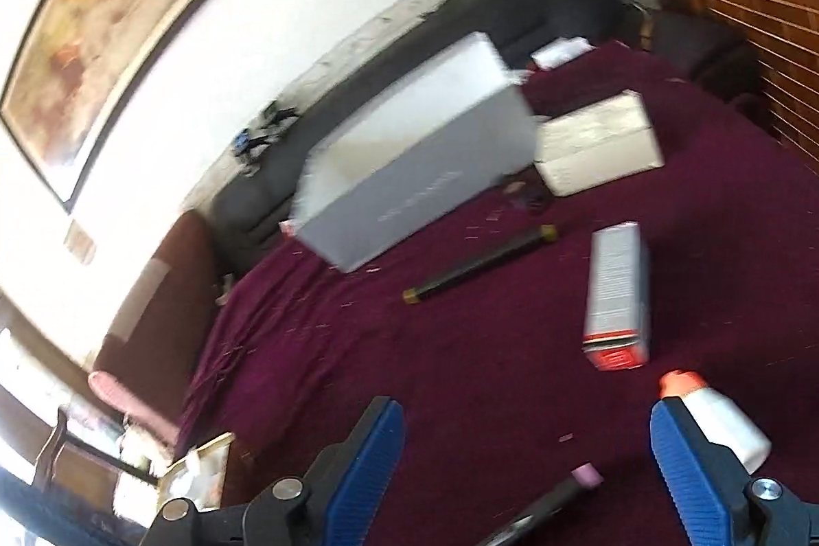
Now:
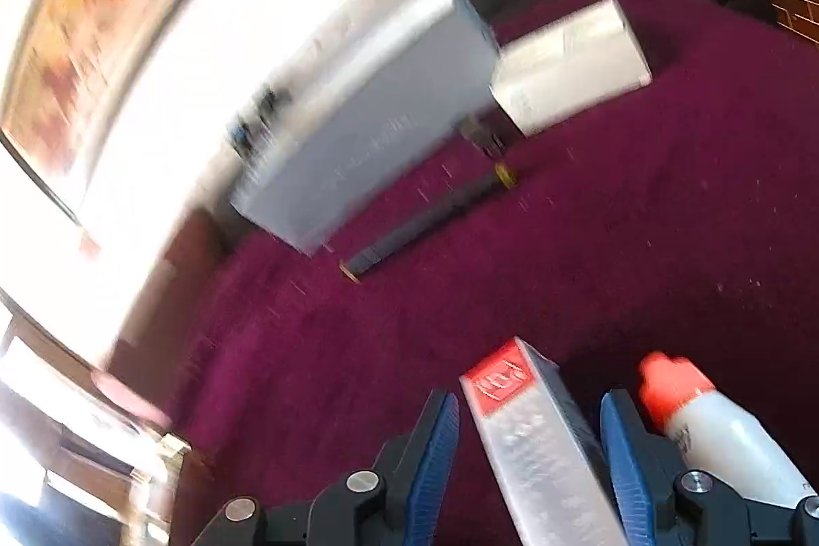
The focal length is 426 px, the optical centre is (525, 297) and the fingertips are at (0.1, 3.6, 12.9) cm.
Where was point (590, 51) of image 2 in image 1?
[618, 140]
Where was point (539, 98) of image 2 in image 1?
[574, 172]
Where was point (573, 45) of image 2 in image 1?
[604, 133]
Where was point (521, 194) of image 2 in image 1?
[560, 248]
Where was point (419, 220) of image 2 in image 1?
[473, 259]
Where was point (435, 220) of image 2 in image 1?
[488, 259]
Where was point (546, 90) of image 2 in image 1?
[580, 166]
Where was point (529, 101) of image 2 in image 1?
[566, 174]
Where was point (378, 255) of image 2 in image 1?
[435, 283]
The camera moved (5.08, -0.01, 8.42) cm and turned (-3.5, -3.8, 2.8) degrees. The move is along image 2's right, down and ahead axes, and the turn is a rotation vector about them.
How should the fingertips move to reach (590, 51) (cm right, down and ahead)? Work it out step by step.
Same point in image 1: (618, 140)
Lens distortion: significant, but it mostly cancels in the depth
Without the rotation = (618, 140) rotated by (3.5, 3.8, -2.8) degrees = (642, 102)
Disparity in x = 642 − 590 = 52 px
Pixels from centre = 642 − 525 = 117 px
Depth = (focal length × move right − pixels from centre × move ahead) / disparity = (426 × 5.08 − 117 × 8.42) / 52 = (2164.08 − 985.14) / 52 = 1178.94 / 52 = 22.7 cm
Right of the camera ≈ 4.0 cm
Down from the camera ≈ -15.1 cm
From the fingertips = (right, down, depth) − fingertips = (4.0, -15.1, 22.7) − (0.1, 3.6, 12.9) = (3.9, -18.7, 9.8) cm
Between the fingers? no
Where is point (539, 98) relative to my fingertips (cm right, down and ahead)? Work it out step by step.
Same point in image 1: (574, 172)
Lens distortion: small
Without the rotation = (574, 172) rotated by (3.5, 3.8, -2.8) degrees = (597, 139)
Disparity in x = 597 − 539 = 58 px
Pixels from centre = 597 − 525 = 72 px
Depth = (focal length × move right − pixels from centre × move ahead) / disparity = (426 × 5.08 − 72 × 8.42) / 58 = (2164.08 − 606.24) / 58 = 1557.84 / 58 = 26.9 cm
Right of the camera ≈ 1.0 cm
Down from the camera ≈ -13.7 cm
From the fingertips = (right, down, depth) − fingertips = (1.0, -13.7, 26.9) − (0.1, 3.6, 12.9) = (0.9, -17.3, 14.0) cm
Between the fingers? no
